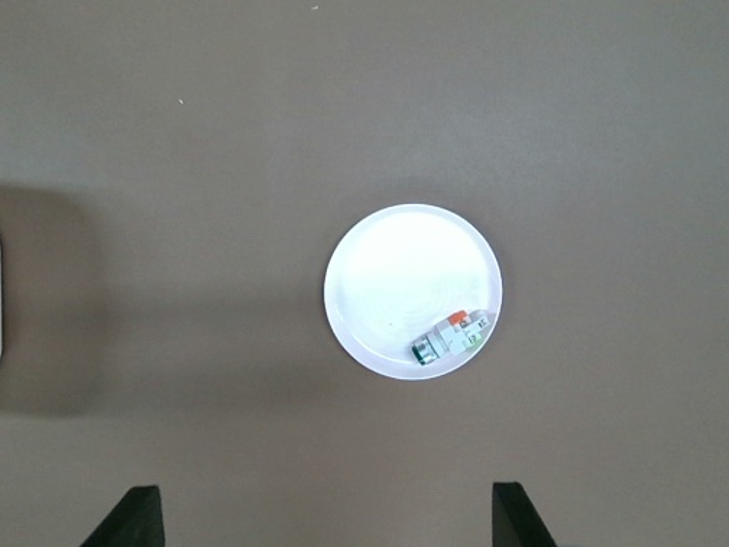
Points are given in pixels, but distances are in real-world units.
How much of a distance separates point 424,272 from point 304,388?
0.600 ft

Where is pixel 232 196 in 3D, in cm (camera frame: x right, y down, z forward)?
(-14.0, -8.1, 59.5)

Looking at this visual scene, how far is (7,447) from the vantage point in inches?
24.97

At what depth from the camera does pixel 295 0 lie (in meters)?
0.57

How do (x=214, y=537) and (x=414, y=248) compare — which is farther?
(x=214, y=537)

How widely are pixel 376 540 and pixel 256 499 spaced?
14.5cm

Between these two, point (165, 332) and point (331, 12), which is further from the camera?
point (165, 332)

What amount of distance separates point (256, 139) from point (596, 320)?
0.41 metres

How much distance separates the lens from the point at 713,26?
559 mm

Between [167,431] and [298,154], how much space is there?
13.47 inches

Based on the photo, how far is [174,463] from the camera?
2.063 ft

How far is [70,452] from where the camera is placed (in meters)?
0.63

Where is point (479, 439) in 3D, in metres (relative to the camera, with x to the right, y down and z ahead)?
(0.127, 0.183, 0.612)

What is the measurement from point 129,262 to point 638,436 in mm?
588

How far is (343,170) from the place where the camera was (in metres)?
0.59

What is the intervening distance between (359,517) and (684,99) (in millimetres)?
565

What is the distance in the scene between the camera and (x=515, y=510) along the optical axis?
0.424 ft

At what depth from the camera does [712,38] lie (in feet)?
1.84

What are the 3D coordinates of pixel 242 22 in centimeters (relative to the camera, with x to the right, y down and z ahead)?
(-12.5, -25.6, 57.6)

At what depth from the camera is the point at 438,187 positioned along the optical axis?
0.58 m

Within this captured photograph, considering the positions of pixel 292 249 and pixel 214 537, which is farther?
pixel 214 537
